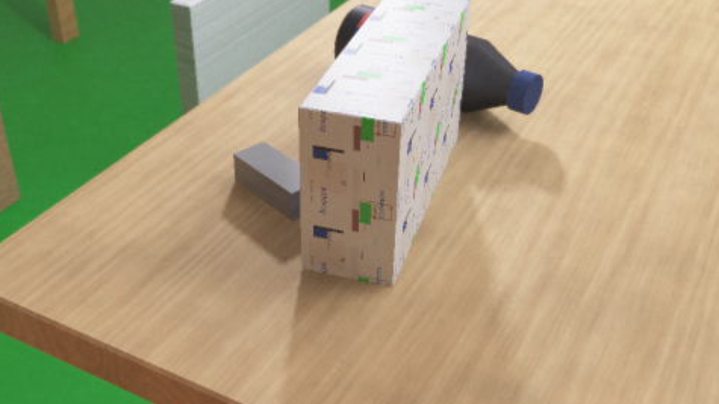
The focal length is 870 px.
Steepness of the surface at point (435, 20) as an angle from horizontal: 0 deg
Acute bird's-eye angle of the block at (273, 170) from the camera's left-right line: 48 deg
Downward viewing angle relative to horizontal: 34 deg
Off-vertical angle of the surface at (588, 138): 90 deg
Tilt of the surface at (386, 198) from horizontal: 90 deg
